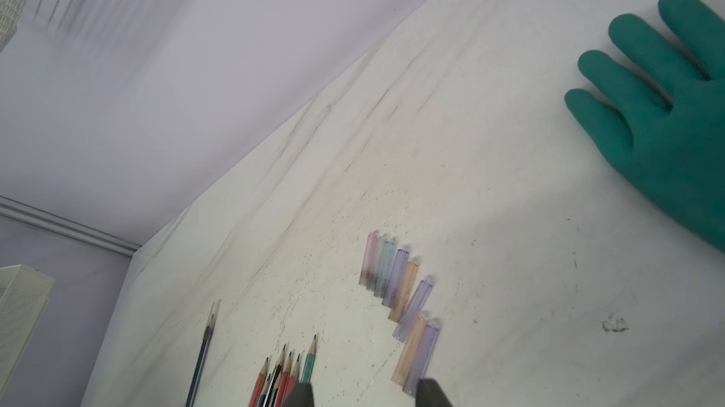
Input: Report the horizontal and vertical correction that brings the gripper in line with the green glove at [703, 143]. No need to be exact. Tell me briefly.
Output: 17 centimetres to the right and 5 centimetres up, roughly.
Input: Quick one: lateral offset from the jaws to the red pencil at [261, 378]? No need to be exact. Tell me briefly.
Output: Estimate: 10 centimetres to the left.
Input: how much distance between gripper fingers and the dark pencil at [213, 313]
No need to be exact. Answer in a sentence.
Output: I'd put it at 40 centimetres.
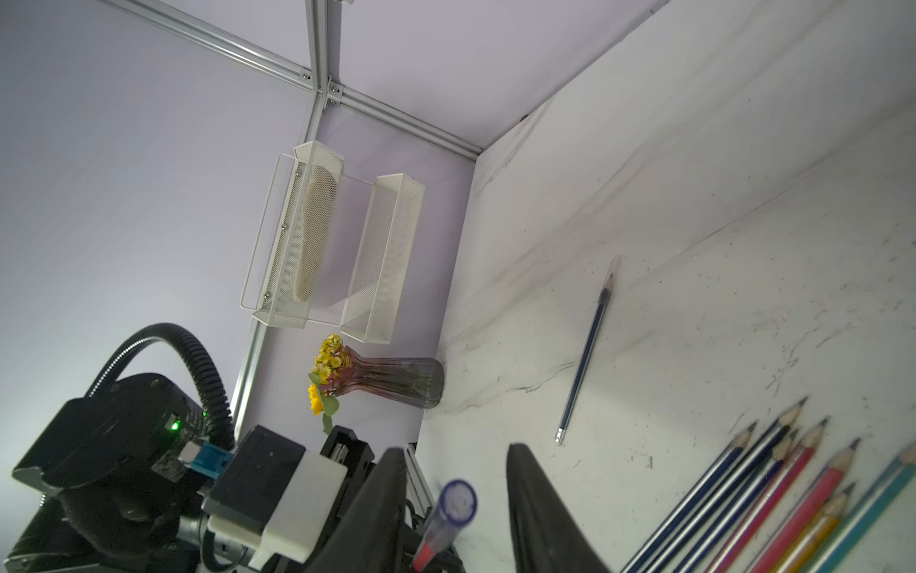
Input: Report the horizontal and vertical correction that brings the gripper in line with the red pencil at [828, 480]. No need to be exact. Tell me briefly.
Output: 20 centimetres to the right and 8 centimetres down, roughly.
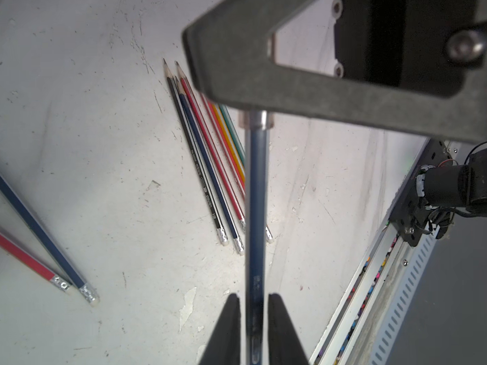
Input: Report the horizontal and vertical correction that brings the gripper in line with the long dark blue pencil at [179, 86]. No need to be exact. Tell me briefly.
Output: 8 centimetres to the left and 6 centimetres up, roughly.
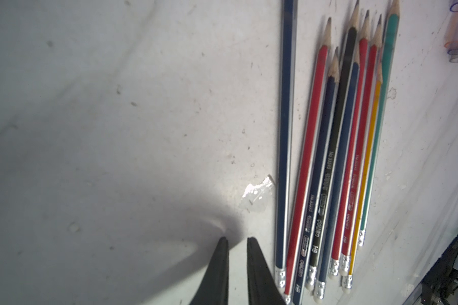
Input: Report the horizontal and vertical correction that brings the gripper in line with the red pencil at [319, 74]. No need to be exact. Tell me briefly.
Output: 5 centimetres to the right and 8 centimetres up, roughly.
